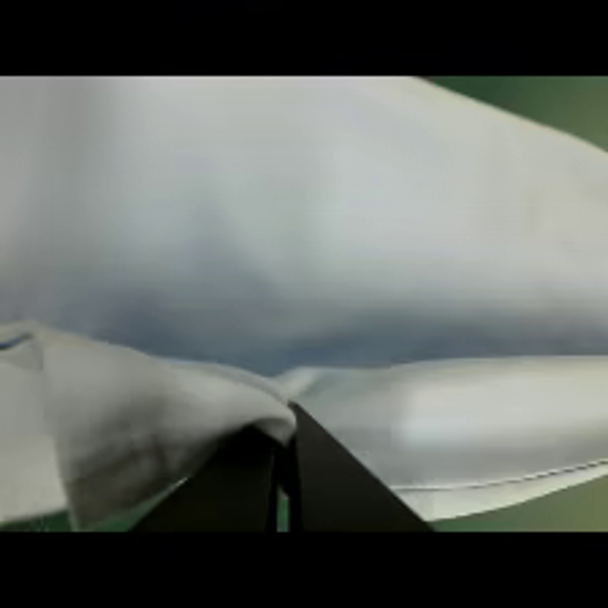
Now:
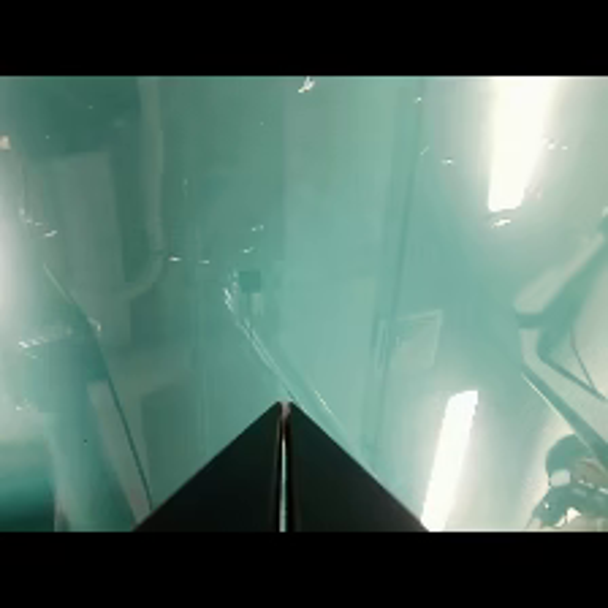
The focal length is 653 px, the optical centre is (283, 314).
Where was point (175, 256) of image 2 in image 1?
out of view
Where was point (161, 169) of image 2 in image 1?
out of view
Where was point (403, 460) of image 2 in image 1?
out of view
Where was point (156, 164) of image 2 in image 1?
out of view
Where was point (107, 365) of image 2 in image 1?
out of view
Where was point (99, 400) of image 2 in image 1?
out of view
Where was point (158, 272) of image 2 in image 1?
out of view
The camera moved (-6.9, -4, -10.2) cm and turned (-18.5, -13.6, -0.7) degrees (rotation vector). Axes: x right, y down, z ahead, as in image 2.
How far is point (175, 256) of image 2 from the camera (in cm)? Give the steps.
In image 1: out of view, so can't triangulate
Estimated depth ≈ 29.6 cm
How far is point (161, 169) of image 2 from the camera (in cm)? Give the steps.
In image 1: out of view, so can't triangulate
Estimated depth ≈ 27.4 cm
